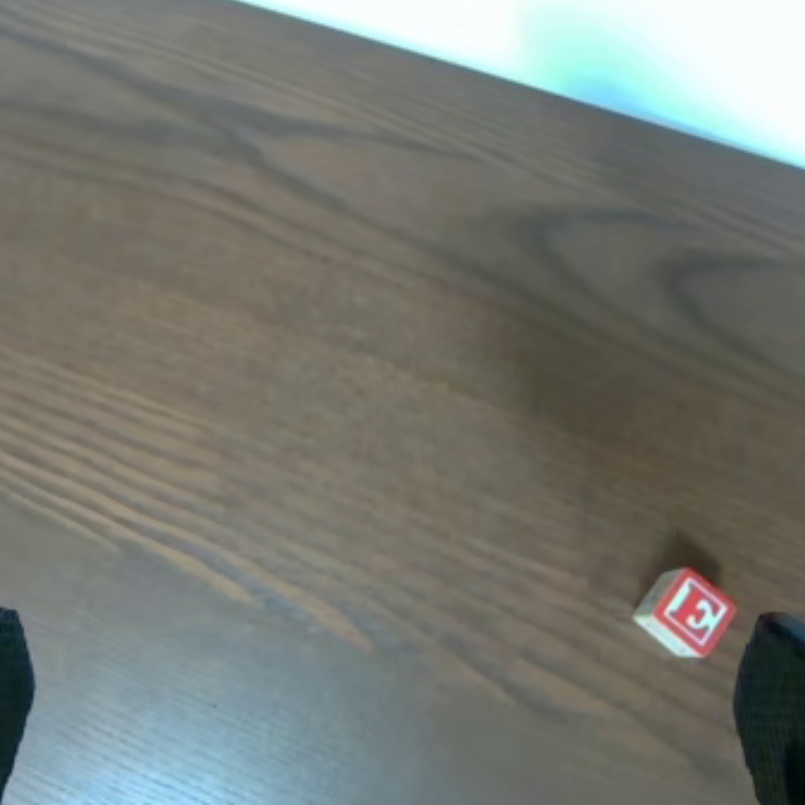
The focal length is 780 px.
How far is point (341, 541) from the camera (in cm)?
40.0
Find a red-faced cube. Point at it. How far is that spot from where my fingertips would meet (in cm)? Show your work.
Where the fingertips would meet: pixel (369, 651), depth: about 9.5 cm
Red-faced cube: pixel (687, 613), depth: about 36.0 cm
Forward = object depth - fingertip depth = 36.0 - 9.5 = 26.5 cm
Right of the fingertips: about 14.6 cm
Down from the fingertips: about 7.7 cm
Straight-line distance = sqrt(forward^2 + right^2 + down^2) = sqrt(26.5^2 + 14.6^2 + 7.7^2) = 31.2 cm
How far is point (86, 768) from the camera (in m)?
0.364
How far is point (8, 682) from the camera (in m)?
0.092
